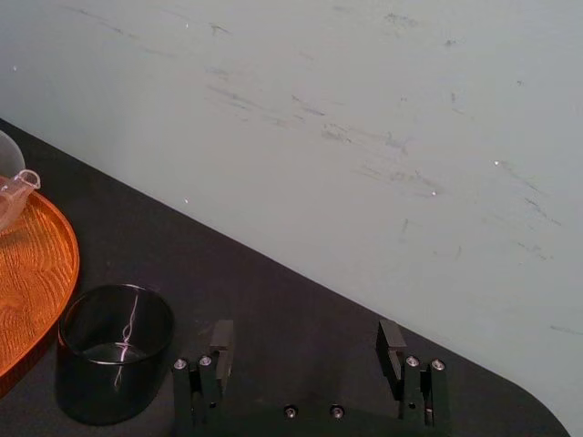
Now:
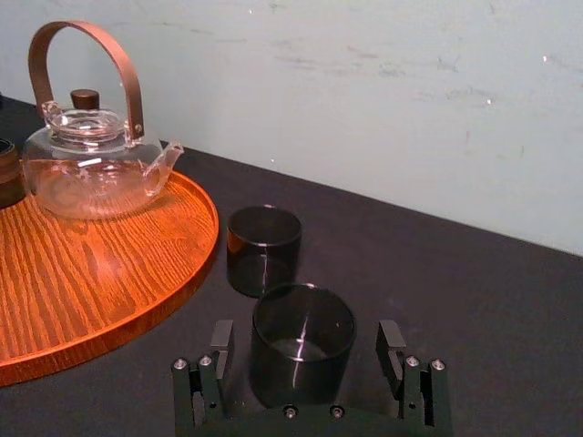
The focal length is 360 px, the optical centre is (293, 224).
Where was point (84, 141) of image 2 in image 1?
out of view
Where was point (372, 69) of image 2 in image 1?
[315, 127]
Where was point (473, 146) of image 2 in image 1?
[410, 236]
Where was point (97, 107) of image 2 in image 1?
out of view
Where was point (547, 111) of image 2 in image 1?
[491, 218]
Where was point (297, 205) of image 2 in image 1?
[198, 268]
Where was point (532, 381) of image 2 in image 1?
out of view
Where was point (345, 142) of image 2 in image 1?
[272, 201]
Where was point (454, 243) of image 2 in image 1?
[372, 347]
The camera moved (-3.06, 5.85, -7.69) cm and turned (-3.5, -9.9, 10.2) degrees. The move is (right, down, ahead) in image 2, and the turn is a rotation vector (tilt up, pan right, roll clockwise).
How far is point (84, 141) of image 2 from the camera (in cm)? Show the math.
Same point in image 1: out of view, so can't triangulate
Estimated depth ≈ 35.7 cm
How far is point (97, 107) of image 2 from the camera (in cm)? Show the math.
Same point in image 1: out of view, so can't triangulate
Estimated depth ≈ 37.4 cm
